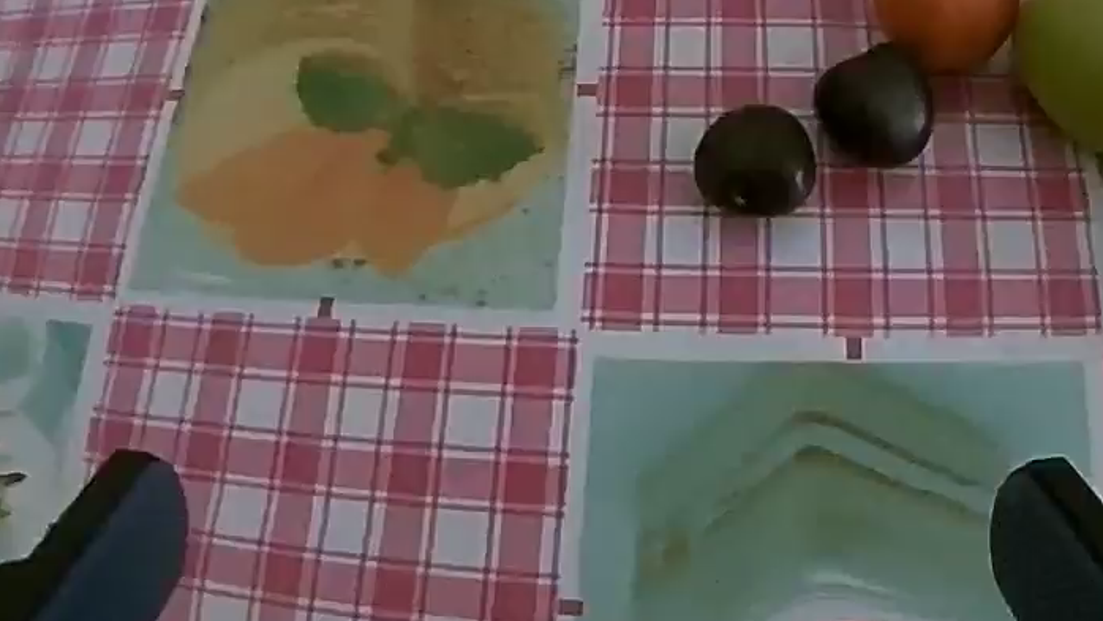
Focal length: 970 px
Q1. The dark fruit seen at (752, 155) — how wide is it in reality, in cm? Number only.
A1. 2.7

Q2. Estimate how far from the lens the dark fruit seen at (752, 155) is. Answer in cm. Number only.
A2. 20.9

